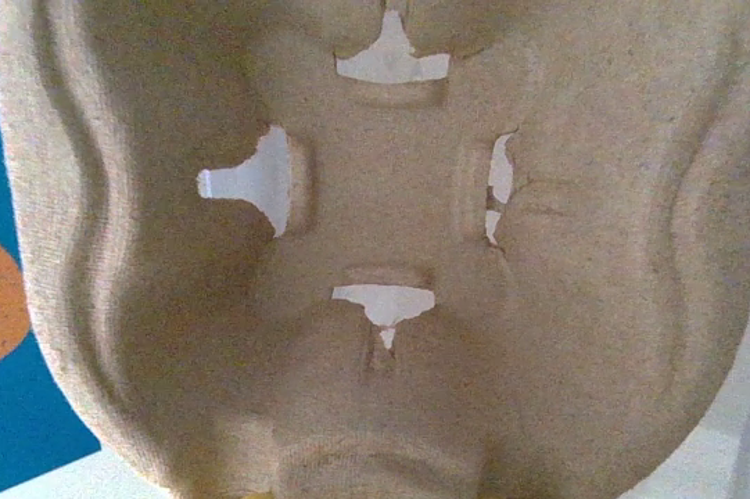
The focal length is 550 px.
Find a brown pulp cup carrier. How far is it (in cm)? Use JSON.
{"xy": [373, 250], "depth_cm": 10.8}
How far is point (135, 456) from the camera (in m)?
0.087
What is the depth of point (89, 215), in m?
0.074
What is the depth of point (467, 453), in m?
0.085
